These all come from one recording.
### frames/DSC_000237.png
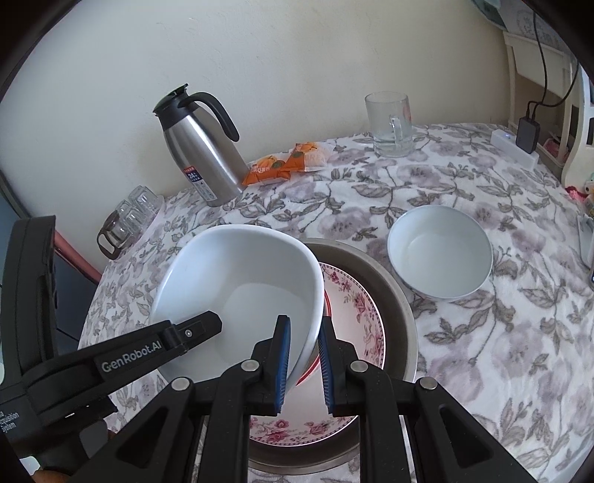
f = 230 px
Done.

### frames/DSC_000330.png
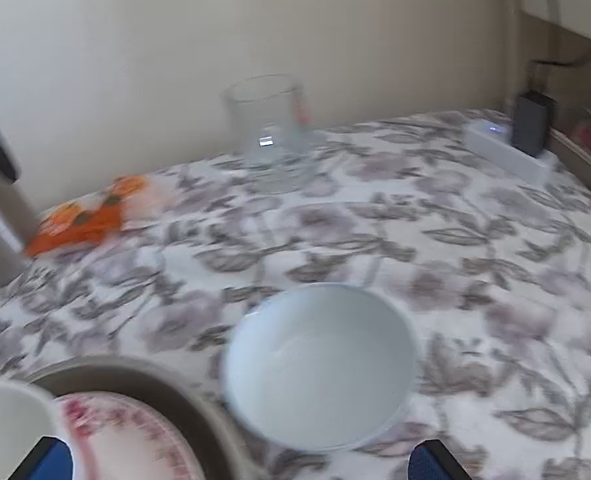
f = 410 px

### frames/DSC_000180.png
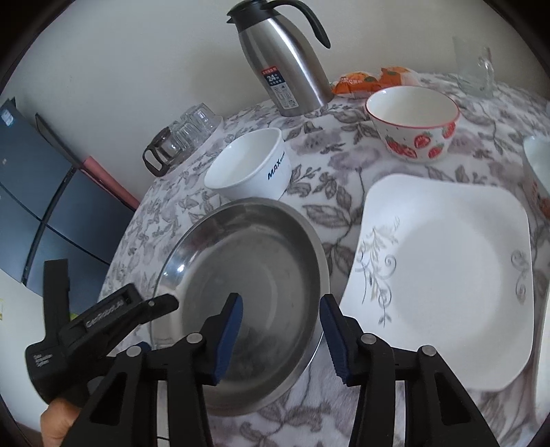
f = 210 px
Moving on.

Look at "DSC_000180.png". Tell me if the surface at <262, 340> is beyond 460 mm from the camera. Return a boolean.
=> false
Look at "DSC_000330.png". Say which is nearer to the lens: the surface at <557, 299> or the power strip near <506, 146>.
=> Closer: the surface at <557, 299>
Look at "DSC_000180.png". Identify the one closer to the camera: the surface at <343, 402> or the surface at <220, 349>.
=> It looks like the surface at <220, 349> is nearer.
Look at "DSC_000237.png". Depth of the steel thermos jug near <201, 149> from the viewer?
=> That's 378 mm.
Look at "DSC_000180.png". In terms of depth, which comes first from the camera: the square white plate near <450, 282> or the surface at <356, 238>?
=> The square white plate near <450, 282> is closer.
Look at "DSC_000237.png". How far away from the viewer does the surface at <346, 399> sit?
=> Roughly 64 mm from the viewpoint.
